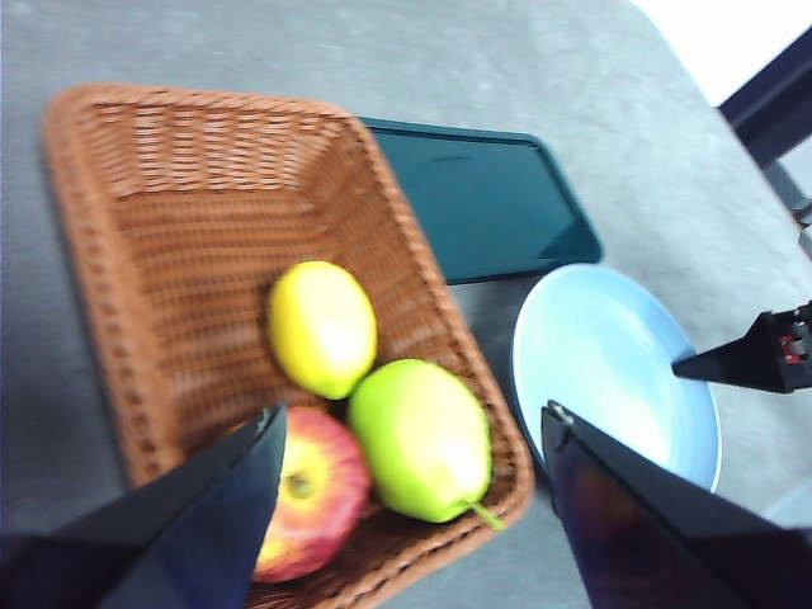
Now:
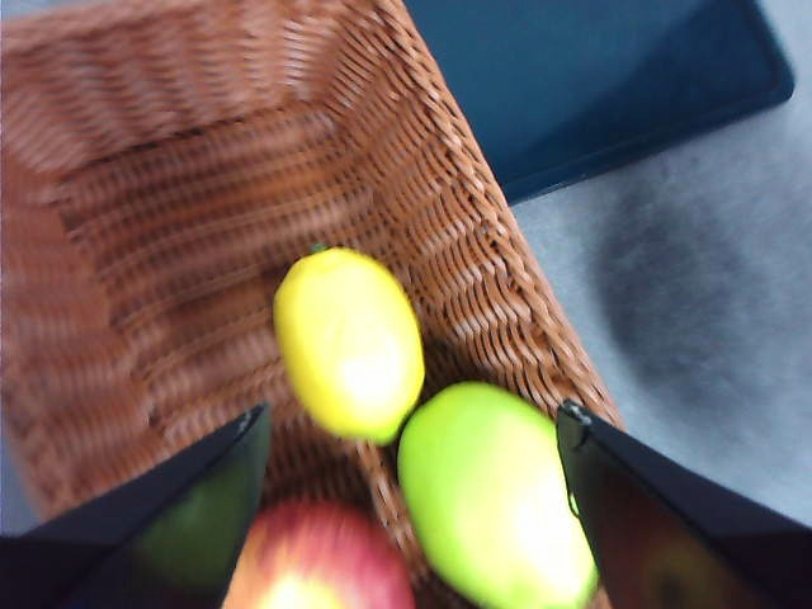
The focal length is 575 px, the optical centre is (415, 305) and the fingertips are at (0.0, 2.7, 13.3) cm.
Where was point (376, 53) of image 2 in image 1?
[350, 165]
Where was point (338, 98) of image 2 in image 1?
[316, 192]
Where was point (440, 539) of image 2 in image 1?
[382, 446]
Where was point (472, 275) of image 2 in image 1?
[408, 305]
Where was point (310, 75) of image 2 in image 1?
[301, 173]
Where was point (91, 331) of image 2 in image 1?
[126, 296]
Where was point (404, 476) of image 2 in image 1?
[354, 415]
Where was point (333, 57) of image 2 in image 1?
[319, 165]
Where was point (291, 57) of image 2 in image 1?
[291, 158]
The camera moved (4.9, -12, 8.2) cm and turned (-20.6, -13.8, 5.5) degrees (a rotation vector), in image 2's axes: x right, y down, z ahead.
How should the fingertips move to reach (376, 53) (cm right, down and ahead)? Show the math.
Same point in image 1: (350, 165)
Lens distortion: small
Corrected for the turn = (350, 165) rotated by (20.6, 13.8, -5.5) degrees = (465, -86)
Parallax in y = -86 - 53 = -139 px
Pixels from centre = -86 - 305 = -391 px
Depth = (focal length × move down - pixels from centre × move ahead) / parallax = (575 × (-12) - (-391) × 8.2) / (-139) = (-6900 - (-3206.2)) / (-139) = -3693.8 / (-139) = 26.6 cm
Right of the camera = (x - centre x) × depth / focal length = (376 - 415) × 26.6 / 575 = -1.8 cm
Down from the camera = (y - centre y) × depth / focal length = (53 - 305) × 26.6 / 575 = -11.7 cm
From the fingertips = (right, down, depth) - fingertips = (-1.8, -11.7, 26.6) - (0.0, 2.7, 13.3) = (-1.8, -14.4, 13.3) cm
If I closed now, would that point be between the fingertips? no
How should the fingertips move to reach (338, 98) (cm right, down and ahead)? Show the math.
Same point in image 1: (316, 192)
Lens distortion: small
Corrected for the turn = (316, 192) rotated by (20.6, 13.8, -5.5) degrees = (430, -42)
Parallax in y = -42 - 98 = -140 px
Pixels from centre = -42 - 305 = -347 px
Depth = (focal length × move down - pixels from centre × move ahead) / parallax = (575 × (-12) - (-347) × 8.2) / (-140) = (-6900 - (-2845.4)) / (-140) = -4054.6 / (-140) = 29.0 cm
Right of the camera = (x - centre x) × depth / focal length = (338 - 415) × 29.0 / 575 = -3.9 cm
Down from the camera = (y - centre y) × depth / focal length = (98 - 305) × 29.0 / 575 = -10.4 cm
From the fingertips = (right, down, depth) - fingertips = (-3.9, -10.4, 29.0) - (0.0, 2.7, 13.3) = (-3.9, -13.1, 15.7) cm
If I closed now, would that point be between the fingertips? no
